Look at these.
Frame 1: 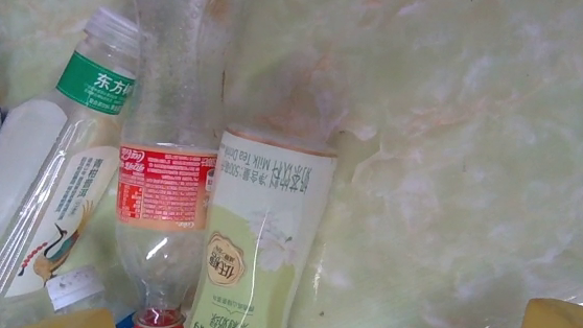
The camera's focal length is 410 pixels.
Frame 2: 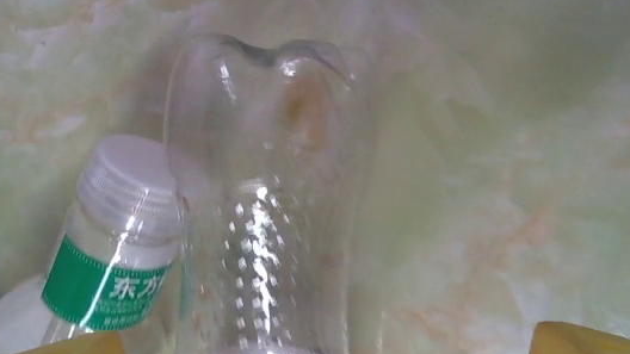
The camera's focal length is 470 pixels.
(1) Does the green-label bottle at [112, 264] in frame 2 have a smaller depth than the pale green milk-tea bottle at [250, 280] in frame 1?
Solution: Yes.
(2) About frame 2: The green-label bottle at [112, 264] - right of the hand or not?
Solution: No.
